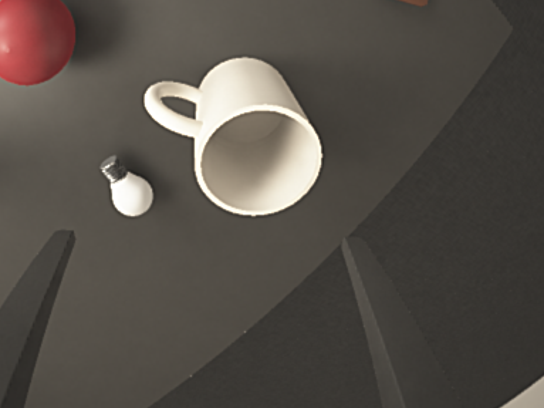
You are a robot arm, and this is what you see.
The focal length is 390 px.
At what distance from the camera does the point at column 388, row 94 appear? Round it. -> About 12 inches
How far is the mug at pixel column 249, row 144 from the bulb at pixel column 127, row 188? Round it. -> About 4 inches
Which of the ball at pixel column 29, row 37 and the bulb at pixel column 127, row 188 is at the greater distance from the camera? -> The bulb
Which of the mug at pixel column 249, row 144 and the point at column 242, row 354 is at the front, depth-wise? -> The mug at pixel column 249, row 144
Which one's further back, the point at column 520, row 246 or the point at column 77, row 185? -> The point at column 520, row 246
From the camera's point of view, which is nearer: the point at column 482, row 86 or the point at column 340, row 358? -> The point at column 482, row 86
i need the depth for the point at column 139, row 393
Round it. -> About 22 inches
